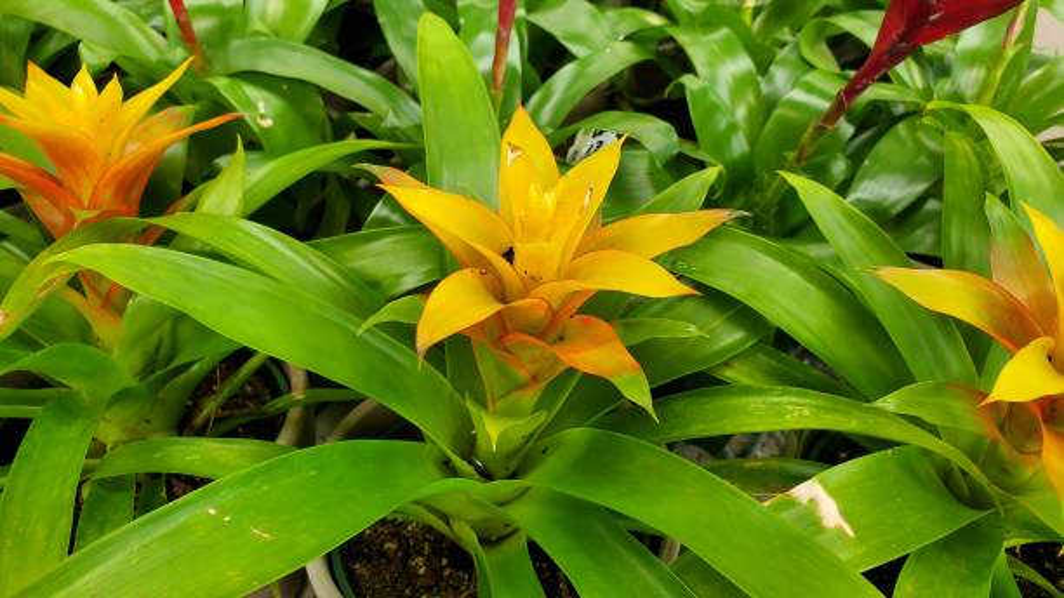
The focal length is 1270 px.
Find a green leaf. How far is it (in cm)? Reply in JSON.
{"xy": [289, 329], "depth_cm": 55.9}
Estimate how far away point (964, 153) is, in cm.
67.4
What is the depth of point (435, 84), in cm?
65.2
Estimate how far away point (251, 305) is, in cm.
55.5
